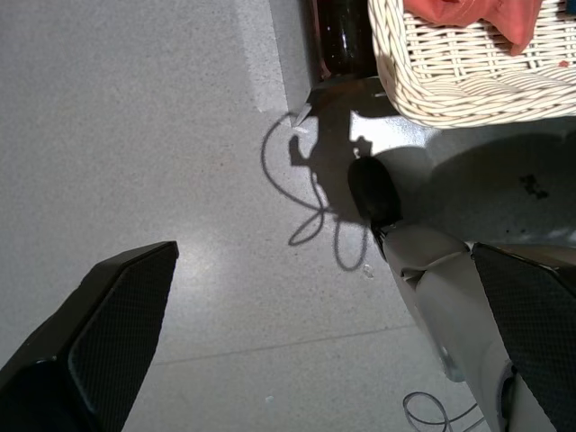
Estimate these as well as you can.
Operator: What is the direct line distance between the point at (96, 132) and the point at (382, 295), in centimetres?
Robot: about 56 centimeters
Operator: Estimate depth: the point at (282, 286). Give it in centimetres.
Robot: about 61 centimeters
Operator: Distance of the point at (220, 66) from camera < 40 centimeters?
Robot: no
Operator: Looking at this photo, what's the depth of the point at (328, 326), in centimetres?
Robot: about 62 centimeters
